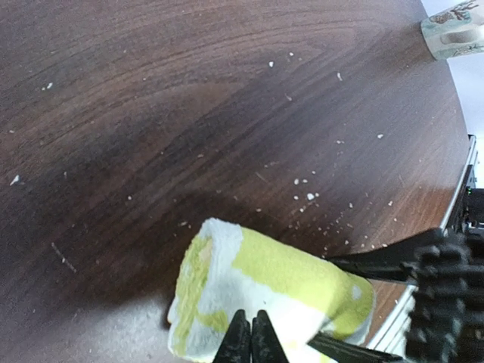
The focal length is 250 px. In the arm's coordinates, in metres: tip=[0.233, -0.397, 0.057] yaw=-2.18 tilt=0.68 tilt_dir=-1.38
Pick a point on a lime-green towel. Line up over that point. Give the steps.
Lime-green towel: at (234, 268)
Where the gripper would land: (210, 287)
Offset right in the picture ~ -0.004 m
Offset up in the picture ~ 0.022 m
Picture right, in the arm's axes = (cos(yaw), sin(yaw)) = (cos(-2.18), sin(-2.18)) = (-0.572, -0.820)
Picture up, in the arm's axes = (-sin(yaw), cos(yaw)) = (0.820, -0.572)
Move = offset right * picture right + offset up * picture up = -0.004 * (-0.572, -0.820) + 0.022 * (0.820, -0.572) = (0.020, -0.009) m
Goal = tip + move = (0.233, -0.397) + (0.020, -0.009) = (0.253, -0.406) m
Length of the move = sqrt(0.020**2 + (-0.009)**2) = 0.022 m
Already lined up (within 0.02 m)? 0.022 >= 0.02, so no
